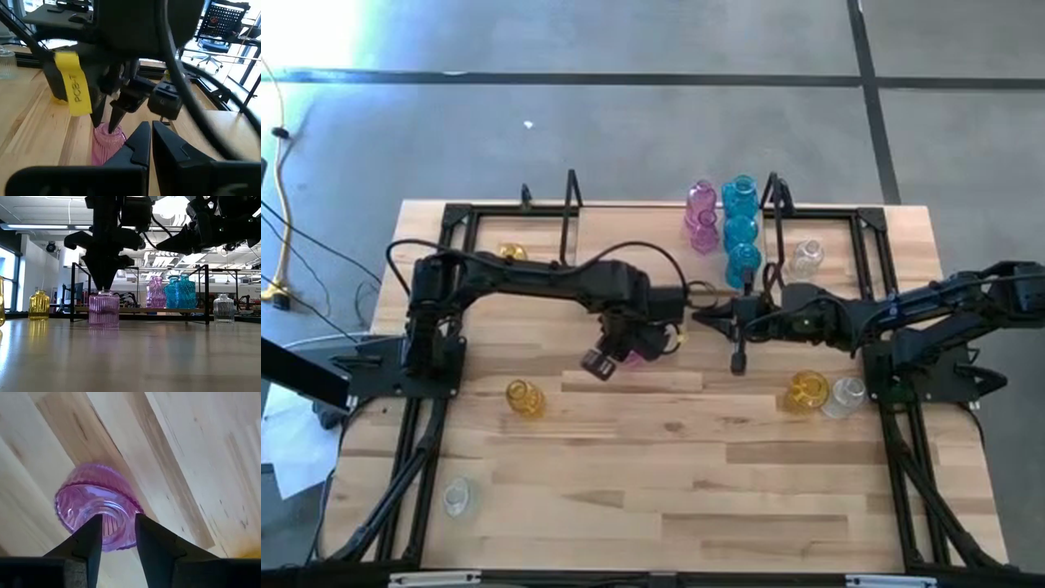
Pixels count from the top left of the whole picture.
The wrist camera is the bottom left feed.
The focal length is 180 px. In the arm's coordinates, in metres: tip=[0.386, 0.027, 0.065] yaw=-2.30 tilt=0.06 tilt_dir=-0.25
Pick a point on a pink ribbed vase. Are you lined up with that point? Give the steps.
Pink ribbed vase: at (92, 501)
Going straight down, the gripper lands at: (120, 513)
Error right in the picture ≈ -0.019 m
Error up in the picture ≈ 0.007 m
Picture right, in the arm's axes = (cos(yaw), sin(yaw)) = (cos(-2.30), sin(-2.30)) = (-0.666, -0.746)
Picture up, in the arm's axes = (-sin(yaw), cos(yaw)) = (0.746, -0.666)
Move = error right × picture right + error up × picture up = -0.019 × (-0.666, -0.746) + 0.007 × (0.746, -0.666) = (0.018, 0.010) m
Goal = tip + move = (0.386, 0.027) + (0.018, 0.010) = (0.404, 0.037) m
Distance to move = √(0.018² + 0.010²) = 0.021 m
Lined up (within 0.02 m)? 0.021 ≥ 0.02, so no
